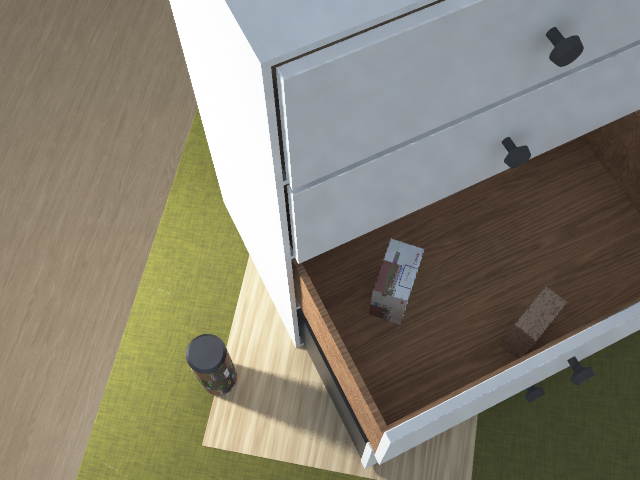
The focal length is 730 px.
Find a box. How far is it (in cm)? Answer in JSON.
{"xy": [533, 323], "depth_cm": 82.6}
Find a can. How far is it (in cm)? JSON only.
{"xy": [211, 364], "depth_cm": 93.2}
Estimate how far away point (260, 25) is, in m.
0.49
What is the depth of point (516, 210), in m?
0.98
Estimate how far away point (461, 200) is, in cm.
98.5
